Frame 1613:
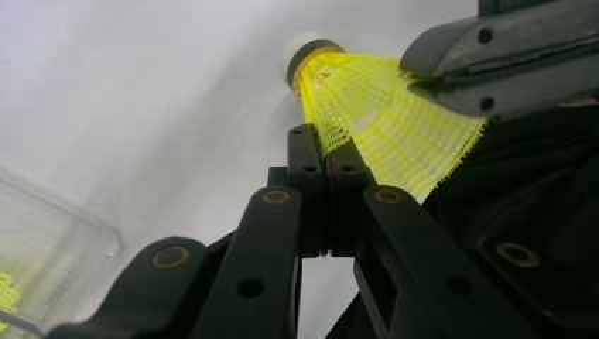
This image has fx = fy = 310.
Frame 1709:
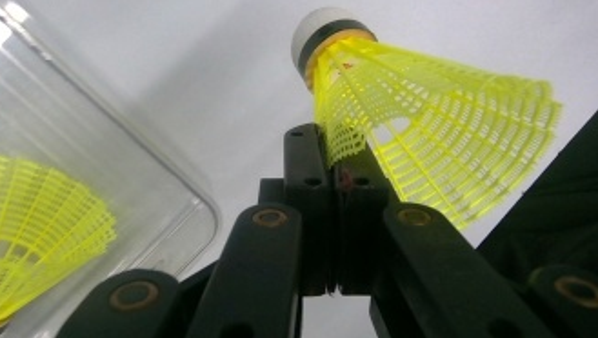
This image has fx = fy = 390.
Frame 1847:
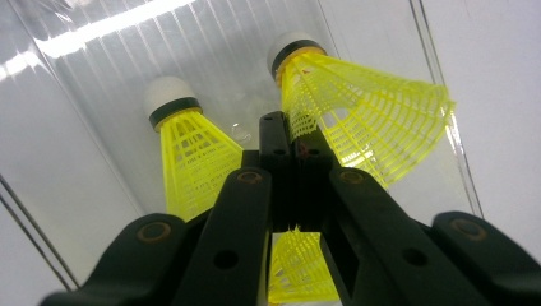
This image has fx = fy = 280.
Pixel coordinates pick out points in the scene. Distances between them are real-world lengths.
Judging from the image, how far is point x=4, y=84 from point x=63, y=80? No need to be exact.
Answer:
Around 3 centimetres.
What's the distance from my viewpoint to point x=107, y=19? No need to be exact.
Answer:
Roughly 15 centimetres from the viewpoint.
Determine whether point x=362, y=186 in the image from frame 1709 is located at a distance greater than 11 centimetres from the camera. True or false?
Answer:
False.
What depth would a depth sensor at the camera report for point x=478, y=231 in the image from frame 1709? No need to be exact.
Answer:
Point x=478, y=231 in the image from frame 1709 sits about 25 centimetres away.
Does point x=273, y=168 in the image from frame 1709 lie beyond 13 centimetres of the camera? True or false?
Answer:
True.
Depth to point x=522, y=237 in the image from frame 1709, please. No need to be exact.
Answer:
It's roughly 32 centimetres from the lens.
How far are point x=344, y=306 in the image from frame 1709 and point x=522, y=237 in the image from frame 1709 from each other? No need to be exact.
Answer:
Straight line: 18 centimetres.
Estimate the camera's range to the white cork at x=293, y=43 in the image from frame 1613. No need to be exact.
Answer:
It's about 17 centimetres away.
